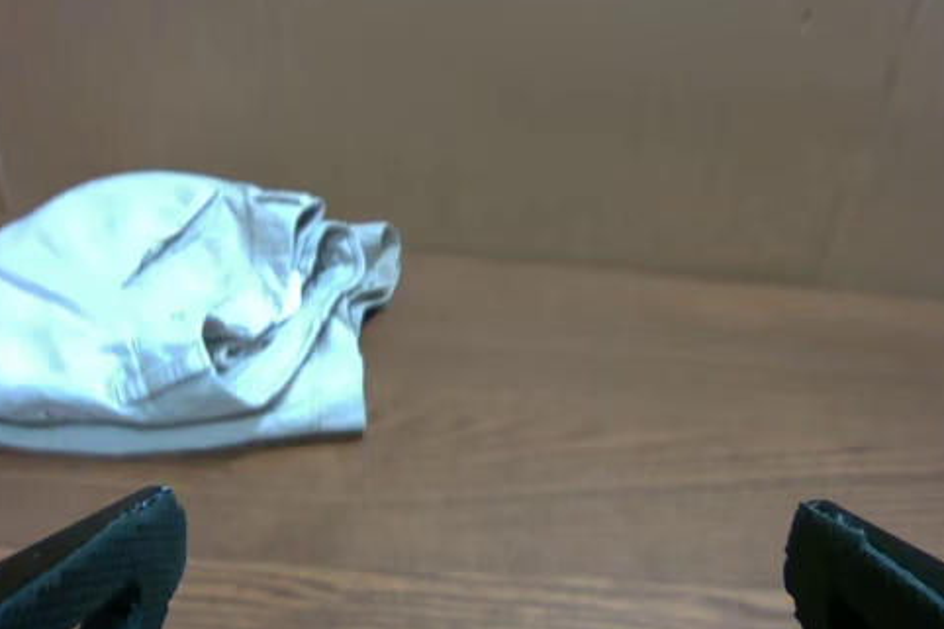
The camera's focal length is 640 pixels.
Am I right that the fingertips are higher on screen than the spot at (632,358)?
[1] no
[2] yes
1
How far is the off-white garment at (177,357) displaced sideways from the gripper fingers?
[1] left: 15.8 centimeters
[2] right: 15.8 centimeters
1
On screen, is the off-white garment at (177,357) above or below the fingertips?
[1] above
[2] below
1
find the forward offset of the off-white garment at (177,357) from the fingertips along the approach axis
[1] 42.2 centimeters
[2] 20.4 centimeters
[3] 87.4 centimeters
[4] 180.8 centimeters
2
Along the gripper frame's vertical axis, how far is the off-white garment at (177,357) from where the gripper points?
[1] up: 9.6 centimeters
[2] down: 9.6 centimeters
2
